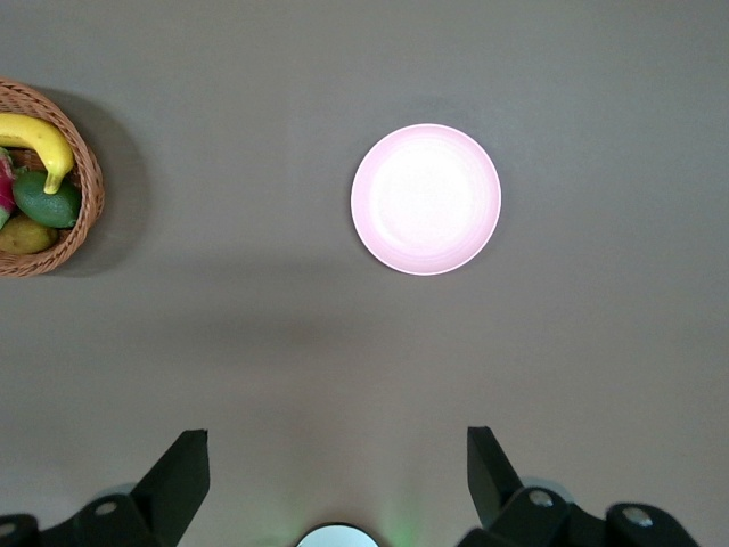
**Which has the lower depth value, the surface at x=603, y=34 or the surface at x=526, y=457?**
the surface at x=603, y=34

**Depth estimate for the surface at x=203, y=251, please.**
approx. 0.622 m

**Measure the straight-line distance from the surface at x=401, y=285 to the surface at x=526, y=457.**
approx. 0.336 m

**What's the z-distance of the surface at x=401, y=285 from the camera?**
approx. 0.627 m

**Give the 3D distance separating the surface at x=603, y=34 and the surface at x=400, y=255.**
approx. 0.386 m

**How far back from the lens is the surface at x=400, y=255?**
approx. 0.602 m

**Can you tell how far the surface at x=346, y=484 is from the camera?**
approx. 0.690 m

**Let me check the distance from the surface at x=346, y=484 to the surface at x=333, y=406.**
approx. 0.136 m

